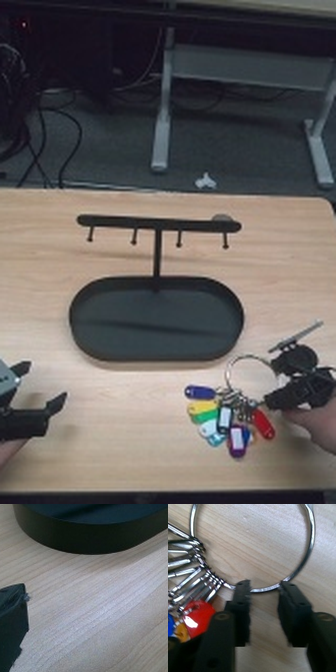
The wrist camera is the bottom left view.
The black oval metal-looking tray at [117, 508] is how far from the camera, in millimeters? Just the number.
234
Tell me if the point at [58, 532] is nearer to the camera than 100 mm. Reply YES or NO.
NO
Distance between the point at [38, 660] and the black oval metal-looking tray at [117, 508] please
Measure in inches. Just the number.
6.9
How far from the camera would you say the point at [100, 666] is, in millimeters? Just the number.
130
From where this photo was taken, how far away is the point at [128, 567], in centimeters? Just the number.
18.0
